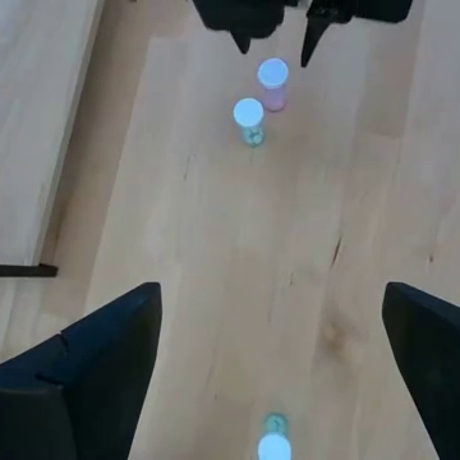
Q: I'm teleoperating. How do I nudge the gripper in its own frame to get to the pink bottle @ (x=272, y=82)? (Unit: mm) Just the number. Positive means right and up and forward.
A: [25, 58, 299]
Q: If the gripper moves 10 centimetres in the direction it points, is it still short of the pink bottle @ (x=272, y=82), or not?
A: Yep.
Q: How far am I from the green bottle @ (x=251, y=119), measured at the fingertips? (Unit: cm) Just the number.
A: 29
